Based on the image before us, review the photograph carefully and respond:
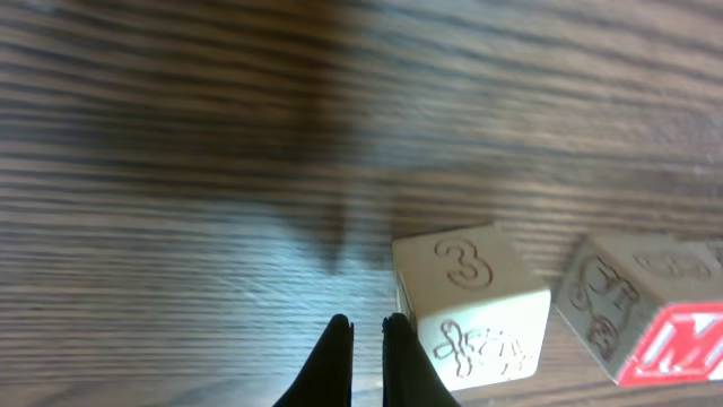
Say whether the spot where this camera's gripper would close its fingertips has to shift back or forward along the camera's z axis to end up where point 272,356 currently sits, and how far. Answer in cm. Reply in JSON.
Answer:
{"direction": "forward", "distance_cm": 2.7}

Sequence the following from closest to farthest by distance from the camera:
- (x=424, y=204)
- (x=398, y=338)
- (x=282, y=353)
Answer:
(x=398, y=338)
(x=424, y=204)
(x=282, y=353)

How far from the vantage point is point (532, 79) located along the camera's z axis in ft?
0.282

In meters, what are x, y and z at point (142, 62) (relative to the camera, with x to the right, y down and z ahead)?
(-0.045, -0.029, 0.075)

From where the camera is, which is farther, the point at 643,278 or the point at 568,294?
the point at 568,294

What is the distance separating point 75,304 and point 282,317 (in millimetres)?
58

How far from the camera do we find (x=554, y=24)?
8.1 cm

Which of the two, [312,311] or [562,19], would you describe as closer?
[562,19]

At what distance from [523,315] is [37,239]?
0.398 ft

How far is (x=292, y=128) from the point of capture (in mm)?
85

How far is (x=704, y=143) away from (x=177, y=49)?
0.444 feet

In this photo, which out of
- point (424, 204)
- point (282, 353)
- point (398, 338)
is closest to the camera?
point (398, 338)

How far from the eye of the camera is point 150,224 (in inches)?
3.66

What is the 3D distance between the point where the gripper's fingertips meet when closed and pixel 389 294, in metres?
0.022

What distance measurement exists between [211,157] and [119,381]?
8.8cm

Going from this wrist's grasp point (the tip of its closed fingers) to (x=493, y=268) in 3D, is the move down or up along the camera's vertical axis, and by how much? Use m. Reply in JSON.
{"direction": "up", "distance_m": 0.018}

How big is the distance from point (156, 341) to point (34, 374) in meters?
0.040

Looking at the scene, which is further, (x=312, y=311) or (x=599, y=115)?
(x=312, y=311)

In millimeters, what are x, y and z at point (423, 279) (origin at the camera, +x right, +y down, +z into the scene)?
(15, 19, 92)

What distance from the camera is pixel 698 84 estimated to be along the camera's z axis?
9.1 cm

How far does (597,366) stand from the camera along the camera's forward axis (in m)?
0.147

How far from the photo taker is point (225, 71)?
78mm

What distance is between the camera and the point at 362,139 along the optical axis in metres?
0.088

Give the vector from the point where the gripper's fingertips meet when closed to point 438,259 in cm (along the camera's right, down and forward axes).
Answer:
(2.1, -1.9, 0.1)

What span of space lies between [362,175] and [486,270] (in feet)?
0.129

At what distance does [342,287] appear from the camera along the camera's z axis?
4.35 inches

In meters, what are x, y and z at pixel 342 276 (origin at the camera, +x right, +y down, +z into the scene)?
(-0.006, 0.021, 0.108)
